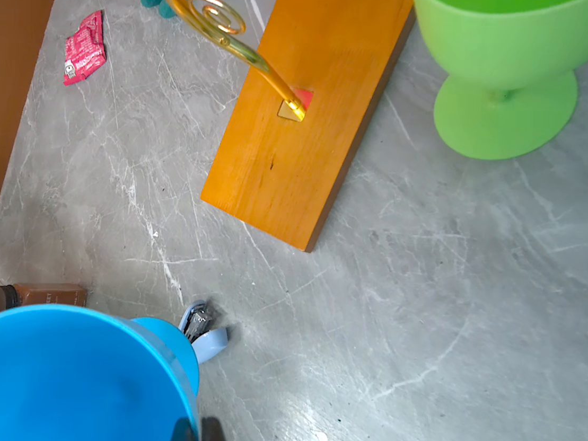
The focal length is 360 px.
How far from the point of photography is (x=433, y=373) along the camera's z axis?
0.281 m

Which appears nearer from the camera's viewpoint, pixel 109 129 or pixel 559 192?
pixel 559 192

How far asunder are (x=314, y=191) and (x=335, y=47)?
114mm

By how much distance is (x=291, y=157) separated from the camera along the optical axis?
319mm

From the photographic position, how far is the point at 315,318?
0.313 metres

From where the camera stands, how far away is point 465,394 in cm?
27.3

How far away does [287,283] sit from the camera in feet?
1.070

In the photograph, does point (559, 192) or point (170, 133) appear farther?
point (170, 133)

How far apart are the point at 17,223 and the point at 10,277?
0.085 m

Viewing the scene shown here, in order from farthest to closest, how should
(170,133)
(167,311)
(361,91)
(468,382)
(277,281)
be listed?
(170,133) → (167,311) → (277,281) → (361,91) → (468,382)

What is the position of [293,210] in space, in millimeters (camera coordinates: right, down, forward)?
(-4, -8, 311)

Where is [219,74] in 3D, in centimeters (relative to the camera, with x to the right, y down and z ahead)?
(-8.4, -14.9, 38.6)

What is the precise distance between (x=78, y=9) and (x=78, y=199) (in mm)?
295

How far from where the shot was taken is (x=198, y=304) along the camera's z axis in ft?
1.098

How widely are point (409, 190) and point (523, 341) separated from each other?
113mm

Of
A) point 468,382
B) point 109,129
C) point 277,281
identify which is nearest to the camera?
point 468,382

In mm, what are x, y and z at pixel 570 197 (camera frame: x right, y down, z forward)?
(161, -12, 273)

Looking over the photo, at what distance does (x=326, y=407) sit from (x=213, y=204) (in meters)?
0.190

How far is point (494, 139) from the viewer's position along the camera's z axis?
0.947 feet

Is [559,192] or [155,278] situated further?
[155,278]

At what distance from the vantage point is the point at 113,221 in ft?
1.369

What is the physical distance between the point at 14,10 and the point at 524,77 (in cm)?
73.8

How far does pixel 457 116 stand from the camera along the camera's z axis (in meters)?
0.298
